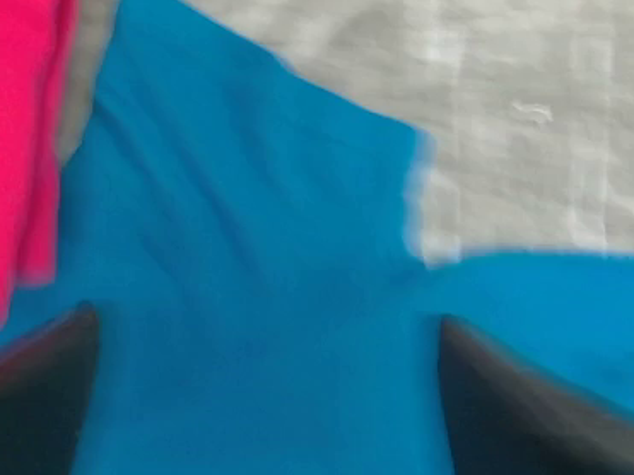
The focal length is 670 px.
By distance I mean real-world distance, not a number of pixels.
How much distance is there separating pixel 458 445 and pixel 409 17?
0.847 feet

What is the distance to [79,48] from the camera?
283 millimetres

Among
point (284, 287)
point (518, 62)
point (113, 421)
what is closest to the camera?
point (113, 421)

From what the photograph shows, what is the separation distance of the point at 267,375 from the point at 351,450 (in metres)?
0.056

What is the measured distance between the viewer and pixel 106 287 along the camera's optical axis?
28.7 cm

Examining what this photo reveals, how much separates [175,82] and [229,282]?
0.306 feet

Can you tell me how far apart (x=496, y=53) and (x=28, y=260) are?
26.0 centimetres

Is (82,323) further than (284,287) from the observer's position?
No

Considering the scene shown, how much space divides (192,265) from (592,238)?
0.231 metres

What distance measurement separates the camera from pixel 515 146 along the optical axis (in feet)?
1.206

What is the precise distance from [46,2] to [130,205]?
9.9 centimetres

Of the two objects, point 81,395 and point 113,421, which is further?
point 113,421

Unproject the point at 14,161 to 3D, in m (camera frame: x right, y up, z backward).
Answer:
(-0.098, 0.025, -0.212)

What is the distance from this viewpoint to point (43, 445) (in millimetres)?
119

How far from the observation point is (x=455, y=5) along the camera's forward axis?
1.155ft

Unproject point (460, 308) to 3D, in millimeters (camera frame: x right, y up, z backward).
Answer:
(74, -37, -349)

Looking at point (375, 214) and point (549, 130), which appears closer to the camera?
point (375, 214)

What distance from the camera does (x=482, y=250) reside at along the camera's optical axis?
36.0 centimetres

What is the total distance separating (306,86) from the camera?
320 millimetres

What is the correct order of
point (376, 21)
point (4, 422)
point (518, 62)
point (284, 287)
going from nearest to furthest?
point (4, 422) → point (284, 287) → point (376, 21) → point (518, 62)

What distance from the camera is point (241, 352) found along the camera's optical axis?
30.7cm

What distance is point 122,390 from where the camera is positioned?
11.31 inches

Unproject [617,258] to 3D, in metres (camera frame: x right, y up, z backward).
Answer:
(0.174, -0.012, -0.392)
